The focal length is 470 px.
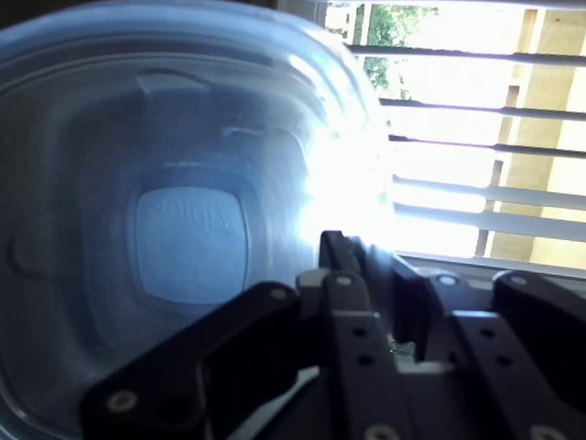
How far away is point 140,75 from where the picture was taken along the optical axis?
180 mm

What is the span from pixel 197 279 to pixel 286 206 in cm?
5.9

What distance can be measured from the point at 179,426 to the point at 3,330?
136mm

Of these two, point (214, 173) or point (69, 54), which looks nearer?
point (69, 54)

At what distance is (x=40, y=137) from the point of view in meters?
0.186

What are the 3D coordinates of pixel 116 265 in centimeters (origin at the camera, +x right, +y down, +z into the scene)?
(-8.5, 2.2, 22.2)

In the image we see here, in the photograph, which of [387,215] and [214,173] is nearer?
[387,215]

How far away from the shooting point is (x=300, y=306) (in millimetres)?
124

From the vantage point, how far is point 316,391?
0.091 metres

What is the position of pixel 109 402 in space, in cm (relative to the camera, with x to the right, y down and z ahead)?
(-3.3, 3.2, 8.2)

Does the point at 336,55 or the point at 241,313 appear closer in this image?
the point at 241,313

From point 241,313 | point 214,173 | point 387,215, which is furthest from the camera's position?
point 214,173

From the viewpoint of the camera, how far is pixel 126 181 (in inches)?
8.50

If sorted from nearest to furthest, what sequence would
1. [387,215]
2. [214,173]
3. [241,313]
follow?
[241,313] → [387,215] → [214,173]

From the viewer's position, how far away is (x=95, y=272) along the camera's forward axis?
216mm

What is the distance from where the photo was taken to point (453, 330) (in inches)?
3.98

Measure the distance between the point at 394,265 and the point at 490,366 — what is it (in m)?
0.055

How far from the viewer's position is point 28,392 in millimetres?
185

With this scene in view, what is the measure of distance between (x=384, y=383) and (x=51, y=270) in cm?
17.2

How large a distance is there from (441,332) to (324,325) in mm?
25

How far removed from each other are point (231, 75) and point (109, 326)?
0.129 metres

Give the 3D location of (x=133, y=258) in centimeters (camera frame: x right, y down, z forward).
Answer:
(-7.7, 1.9, 22.5)

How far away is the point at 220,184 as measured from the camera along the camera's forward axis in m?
0.220
